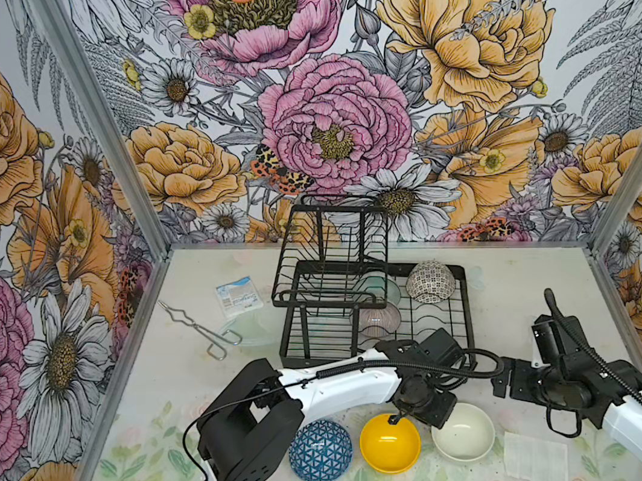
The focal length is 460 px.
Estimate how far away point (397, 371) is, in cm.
62.8
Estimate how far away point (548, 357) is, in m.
0.657
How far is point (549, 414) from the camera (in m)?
0.710
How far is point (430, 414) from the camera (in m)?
0.783
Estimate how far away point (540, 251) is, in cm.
124.7
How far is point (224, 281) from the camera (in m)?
1.160
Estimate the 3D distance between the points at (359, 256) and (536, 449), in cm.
55.6
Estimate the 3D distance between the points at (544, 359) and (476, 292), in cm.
49.2
